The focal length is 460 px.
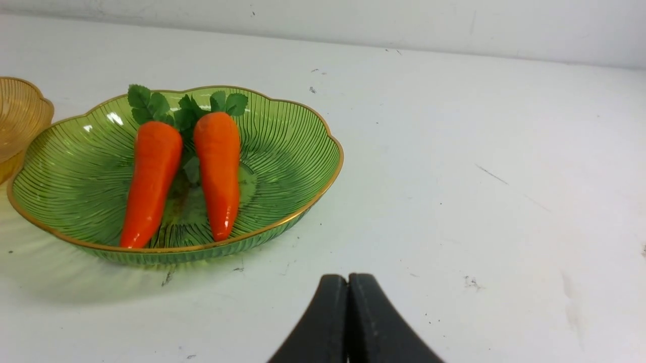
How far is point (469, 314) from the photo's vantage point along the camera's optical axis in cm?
30.0

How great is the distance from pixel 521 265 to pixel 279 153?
9.22 inches

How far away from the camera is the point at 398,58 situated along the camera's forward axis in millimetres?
700

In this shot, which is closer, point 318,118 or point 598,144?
point 318,118

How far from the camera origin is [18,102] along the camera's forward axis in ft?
1.467

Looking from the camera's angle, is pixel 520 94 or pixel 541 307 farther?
pixel 520 94

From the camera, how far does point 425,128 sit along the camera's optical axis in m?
0.515

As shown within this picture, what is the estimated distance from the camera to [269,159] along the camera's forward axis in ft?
1.432

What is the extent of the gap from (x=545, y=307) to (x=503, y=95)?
0.365m

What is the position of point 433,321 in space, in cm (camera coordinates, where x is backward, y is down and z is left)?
(-29.4, 8.4, -6.4)

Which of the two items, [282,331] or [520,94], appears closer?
[282,331]

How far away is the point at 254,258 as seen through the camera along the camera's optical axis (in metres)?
0.332

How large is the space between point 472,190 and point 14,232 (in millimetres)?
375

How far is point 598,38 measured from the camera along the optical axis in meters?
0.690

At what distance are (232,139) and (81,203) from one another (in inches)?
5.09

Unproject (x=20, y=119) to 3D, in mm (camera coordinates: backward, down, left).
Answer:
(-434, -66, 295)

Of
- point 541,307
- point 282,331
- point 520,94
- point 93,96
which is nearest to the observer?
point 282,331

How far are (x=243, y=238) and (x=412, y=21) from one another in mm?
549

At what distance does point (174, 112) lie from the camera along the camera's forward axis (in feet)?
1.475

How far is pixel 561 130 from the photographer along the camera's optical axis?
0.526 meters

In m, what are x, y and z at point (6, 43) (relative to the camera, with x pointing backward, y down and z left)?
(-0.677, -0.218, 0.485)

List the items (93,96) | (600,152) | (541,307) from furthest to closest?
(93,96)
(600,152)
(541,307)

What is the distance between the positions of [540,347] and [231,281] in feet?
0.663
